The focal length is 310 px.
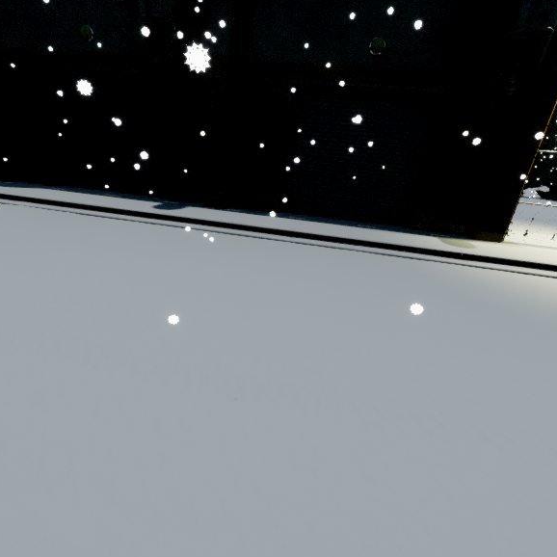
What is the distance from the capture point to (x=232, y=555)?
1973 millimetres

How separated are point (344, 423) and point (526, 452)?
175 cm

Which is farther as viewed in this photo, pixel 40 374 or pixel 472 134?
pixel 472 134

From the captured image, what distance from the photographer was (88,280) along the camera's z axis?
5586 millimetres

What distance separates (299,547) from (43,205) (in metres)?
12.7

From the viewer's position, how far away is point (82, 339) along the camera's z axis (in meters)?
3.95

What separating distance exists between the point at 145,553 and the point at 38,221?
395 inches

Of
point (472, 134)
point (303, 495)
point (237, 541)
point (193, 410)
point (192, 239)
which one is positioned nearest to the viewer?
point (237, 541)

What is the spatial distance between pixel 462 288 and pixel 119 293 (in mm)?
7138

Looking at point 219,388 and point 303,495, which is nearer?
point 303,495

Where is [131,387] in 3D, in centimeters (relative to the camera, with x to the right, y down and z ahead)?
(-158, 117, 324)

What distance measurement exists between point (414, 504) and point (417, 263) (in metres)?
7.10

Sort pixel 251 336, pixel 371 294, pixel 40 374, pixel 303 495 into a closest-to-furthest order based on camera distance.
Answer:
pixel 303 495 < pixel 40 374 < pixel 251 336 < pixel 371 294

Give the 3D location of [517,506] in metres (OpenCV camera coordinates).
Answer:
(1.94, 1.85, 2.49)

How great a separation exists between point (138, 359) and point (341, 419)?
8.05ft

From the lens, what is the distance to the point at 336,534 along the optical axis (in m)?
2.15

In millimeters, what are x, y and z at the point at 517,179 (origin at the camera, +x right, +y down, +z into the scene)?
(7695, -3163, 10160)

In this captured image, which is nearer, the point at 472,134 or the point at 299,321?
the point at 299,321

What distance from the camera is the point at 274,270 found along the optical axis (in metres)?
7.02

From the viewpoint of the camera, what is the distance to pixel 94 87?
1208 cm

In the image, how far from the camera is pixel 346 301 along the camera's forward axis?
5.83 meters

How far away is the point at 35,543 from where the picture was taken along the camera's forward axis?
6.31 feet

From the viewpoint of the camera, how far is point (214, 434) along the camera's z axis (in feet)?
9.29
